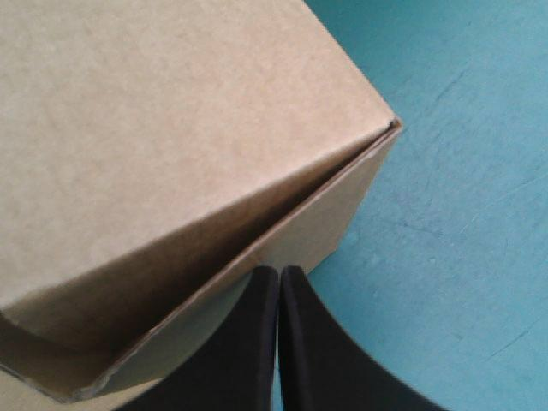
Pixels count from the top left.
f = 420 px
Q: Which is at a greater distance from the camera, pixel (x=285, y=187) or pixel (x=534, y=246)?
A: pixel (x=534, y=246)
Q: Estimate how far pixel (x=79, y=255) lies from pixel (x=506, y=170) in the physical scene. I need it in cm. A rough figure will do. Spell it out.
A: twenty-eight centimetres
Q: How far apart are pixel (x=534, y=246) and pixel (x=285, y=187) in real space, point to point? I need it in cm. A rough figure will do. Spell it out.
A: twenty-three centimetres
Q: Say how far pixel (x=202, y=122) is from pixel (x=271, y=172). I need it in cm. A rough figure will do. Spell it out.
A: two centimetres
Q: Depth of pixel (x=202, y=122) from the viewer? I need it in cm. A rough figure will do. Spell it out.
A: eleven centimetres
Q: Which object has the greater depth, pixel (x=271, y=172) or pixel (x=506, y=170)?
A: pixel (x=506, y=170)
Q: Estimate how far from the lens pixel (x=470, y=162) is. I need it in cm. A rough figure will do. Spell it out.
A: twenty-nine centimetres
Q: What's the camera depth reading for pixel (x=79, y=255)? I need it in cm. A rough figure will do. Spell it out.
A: nine centimetres
